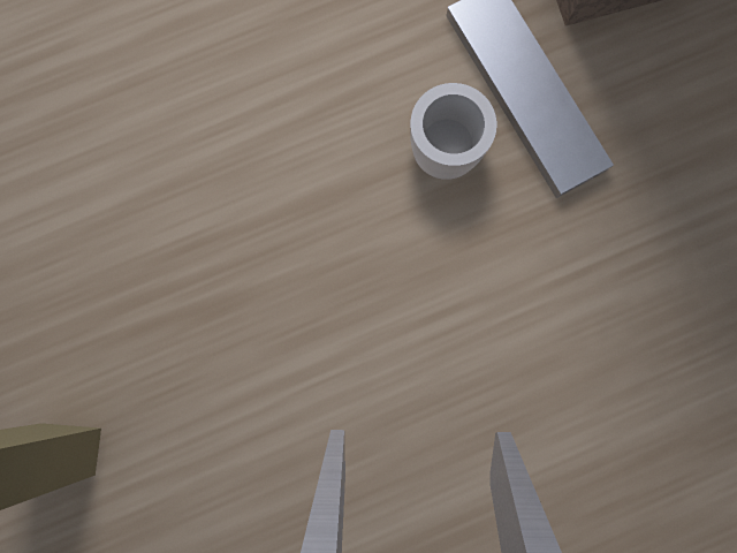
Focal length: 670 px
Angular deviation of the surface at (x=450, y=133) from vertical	90°
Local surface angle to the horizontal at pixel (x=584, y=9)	90°
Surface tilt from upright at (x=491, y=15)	90°
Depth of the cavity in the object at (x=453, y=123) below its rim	2 cm
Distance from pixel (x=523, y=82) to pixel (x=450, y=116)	3 cm
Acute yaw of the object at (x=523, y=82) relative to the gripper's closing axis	61°
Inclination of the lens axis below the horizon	82°
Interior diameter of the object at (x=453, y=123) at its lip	2 cm
